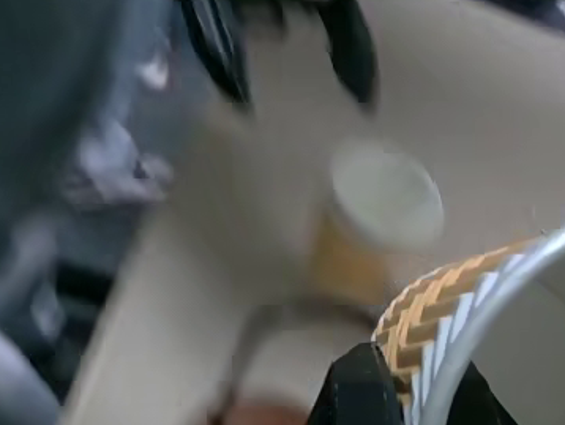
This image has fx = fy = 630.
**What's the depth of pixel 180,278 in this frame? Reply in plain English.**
Roughly 402 mm.

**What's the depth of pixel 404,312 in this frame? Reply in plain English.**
Roughly 87 mm.

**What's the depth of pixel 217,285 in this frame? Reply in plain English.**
Roughly 406 mm.

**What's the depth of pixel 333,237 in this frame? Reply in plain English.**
Roughly 385 mm.

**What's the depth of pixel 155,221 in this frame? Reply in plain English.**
Roughly 430 mm.

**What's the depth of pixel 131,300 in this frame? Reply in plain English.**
Roughly 380 mm.

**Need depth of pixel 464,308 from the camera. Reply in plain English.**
I'd say 68 mm.

